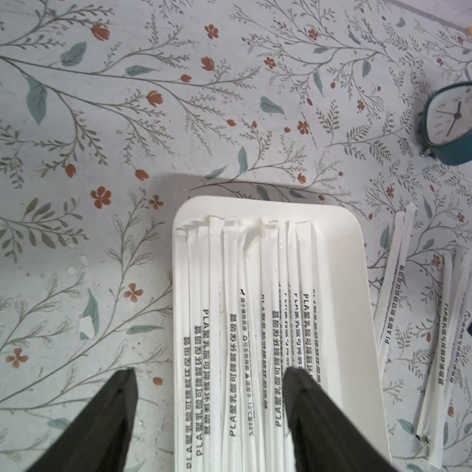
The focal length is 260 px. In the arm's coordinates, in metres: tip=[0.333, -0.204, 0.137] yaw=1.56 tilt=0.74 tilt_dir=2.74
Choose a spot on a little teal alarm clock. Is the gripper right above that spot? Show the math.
Little teal alarm clock: at (469, 118)
Spot straight below the gripper: (167, 332)
Offset right in the picture ≈ 0.354 m
Offset up in the picture ≈ 0.227 m
Picture right, in the arm's axes = (cos(yaw), sin(yaw)) = (cos(1.56), sin(1.56)) = (0.011, 1.000)
Picture up, in the arm's axes = (-sin(yaw), cos(yaw)) = (-1.000, 0.011)
Move = offset right * picture right + offset up * picture up = 0.354 * (0.011, 1.000) + 0.227 * (-1.000, 0.011) = (-0.223, 0.356) m
Target = tip + move = (0.333, -0.204) + (-0.223, 0.356) = (0.110, 0.152) m
Length of the move = sqrt((-0.223)^2 + 0.356^2) = 0.420 m
Lined up (within 0.02 m)? 0.420 >= 0.02, so no
